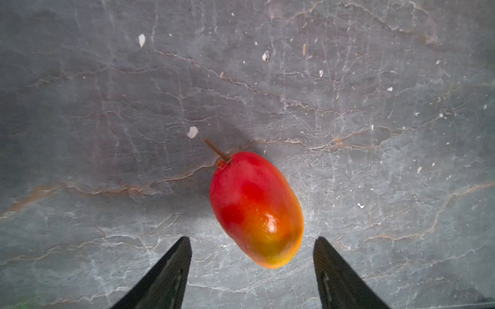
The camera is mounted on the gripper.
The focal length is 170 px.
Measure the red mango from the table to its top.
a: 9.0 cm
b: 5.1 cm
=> b
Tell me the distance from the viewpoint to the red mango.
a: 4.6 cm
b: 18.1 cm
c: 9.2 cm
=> c
